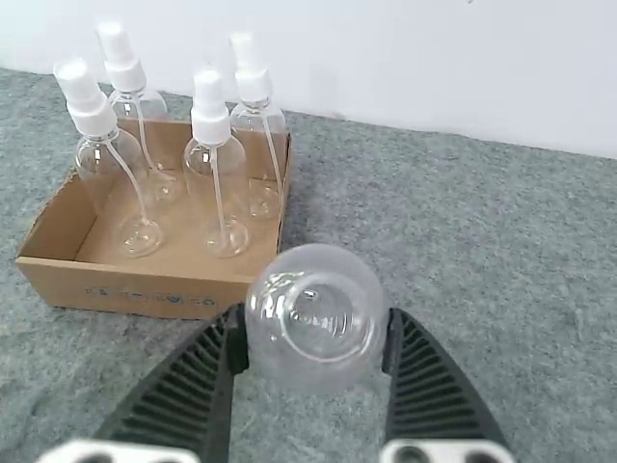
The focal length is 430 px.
[request] What's the actual width across the uncapped bottle at [317, 309], in cm?
[reply] 4.1 centimetres.
